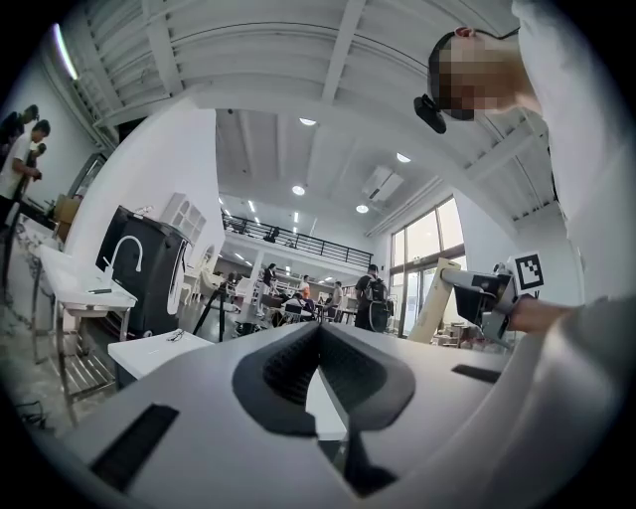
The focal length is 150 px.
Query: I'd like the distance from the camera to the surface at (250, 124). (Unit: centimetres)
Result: 392.4 centimetres
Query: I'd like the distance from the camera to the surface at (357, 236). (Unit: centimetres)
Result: 727.2 centimetres
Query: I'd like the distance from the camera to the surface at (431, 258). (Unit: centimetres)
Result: 394.4 centimetres
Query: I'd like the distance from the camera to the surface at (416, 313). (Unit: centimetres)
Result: 405.0 centimetres
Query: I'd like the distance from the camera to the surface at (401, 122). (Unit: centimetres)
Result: 105.3 centimetres
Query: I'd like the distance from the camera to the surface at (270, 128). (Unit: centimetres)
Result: 413.6 centimetres
